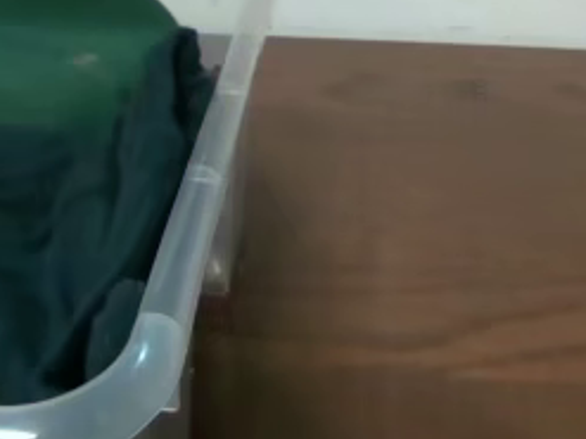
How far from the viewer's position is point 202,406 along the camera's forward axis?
1.053 feet

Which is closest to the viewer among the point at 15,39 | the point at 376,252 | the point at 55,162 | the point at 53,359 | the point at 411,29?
the point at 53,359

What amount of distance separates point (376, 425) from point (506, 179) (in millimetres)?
201

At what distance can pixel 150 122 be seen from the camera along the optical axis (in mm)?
227

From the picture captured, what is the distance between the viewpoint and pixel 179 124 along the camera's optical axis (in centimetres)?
23.1

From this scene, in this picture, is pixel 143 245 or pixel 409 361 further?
pixel 409 361

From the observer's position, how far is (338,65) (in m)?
0.578

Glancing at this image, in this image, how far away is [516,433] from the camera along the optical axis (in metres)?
0.309

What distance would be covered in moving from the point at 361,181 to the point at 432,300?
0.105m

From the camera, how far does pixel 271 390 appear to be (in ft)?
1.073

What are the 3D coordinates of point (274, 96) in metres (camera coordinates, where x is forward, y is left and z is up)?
(0.537, 0.013, 0.087)

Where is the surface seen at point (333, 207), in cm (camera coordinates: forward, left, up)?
(42.9, -2.3, 0.7)

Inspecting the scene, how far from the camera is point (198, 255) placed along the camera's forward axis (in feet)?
0.607

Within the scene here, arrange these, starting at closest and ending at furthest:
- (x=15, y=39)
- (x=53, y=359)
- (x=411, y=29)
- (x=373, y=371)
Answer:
(x=53, y=359), (x=15, y=39), (x=373, y=371), (x=411, y=29)

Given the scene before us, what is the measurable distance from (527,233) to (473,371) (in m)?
0.108

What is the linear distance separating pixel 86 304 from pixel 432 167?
0.319 meters

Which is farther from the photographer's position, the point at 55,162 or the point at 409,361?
the point at 409,361

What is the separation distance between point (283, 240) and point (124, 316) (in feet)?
0.786

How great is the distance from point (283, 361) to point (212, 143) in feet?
0.476

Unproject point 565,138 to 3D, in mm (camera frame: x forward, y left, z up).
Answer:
(491, -178, 53)

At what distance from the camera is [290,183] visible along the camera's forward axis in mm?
449

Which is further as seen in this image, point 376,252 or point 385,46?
point 385,46

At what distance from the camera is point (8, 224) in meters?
0.219
